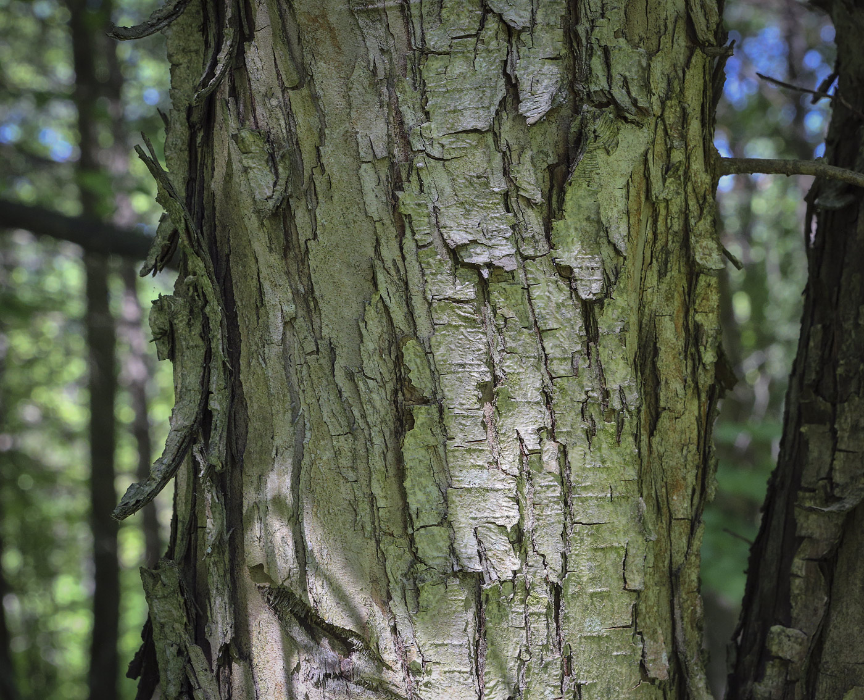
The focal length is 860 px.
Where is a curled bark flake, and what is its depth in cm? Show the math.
Location: (205, 297)
Opposite edges: (142, 134), (220, 468)
Apparent span = √((220 − 142)² + (468 − 134)²) = 343 px
Physical span ≈ 25.0 cm
Distance = focal length × physical span ÷ apparent span = 860 × 25.0 ÷ 343 = 62.7 cm
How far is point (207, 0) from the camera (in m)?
0.63
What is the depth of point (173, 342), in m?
0.64
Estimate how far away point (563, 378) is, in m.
0.60
